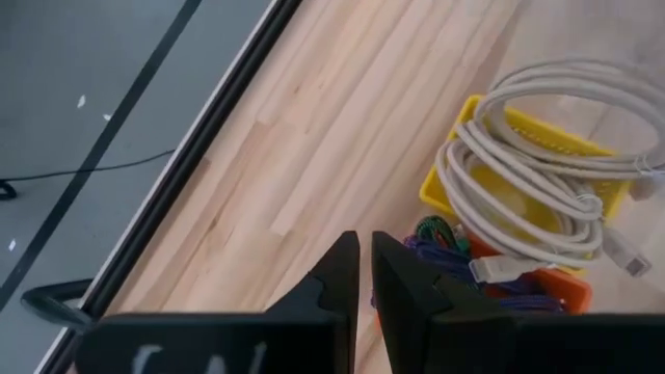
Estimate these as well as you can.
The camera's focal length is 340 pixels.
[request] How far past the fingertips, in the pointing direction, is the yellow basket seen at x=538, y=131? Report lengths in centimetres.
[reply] 21.7
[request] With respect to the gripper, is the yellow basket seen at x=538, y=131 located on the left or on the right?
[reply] right
